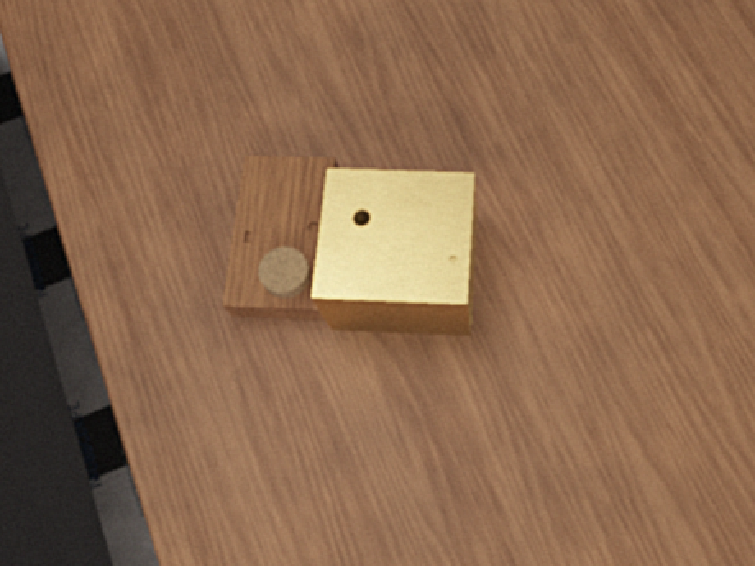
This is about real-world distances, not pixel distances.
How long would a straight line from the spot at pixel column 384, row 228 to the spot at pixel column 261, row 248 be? 106 mm.
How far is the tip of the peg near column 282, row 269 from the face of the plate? 11 mm.
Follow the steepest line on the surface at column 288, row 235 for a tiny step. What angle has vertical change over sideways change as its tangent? 0 degrees.
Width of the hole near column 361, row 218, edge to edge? 13 mm.
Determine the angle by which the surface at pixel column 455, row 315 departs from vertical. 0 degrees.
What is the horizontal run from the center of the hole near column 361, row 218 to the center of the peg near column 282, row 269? 64 mm.
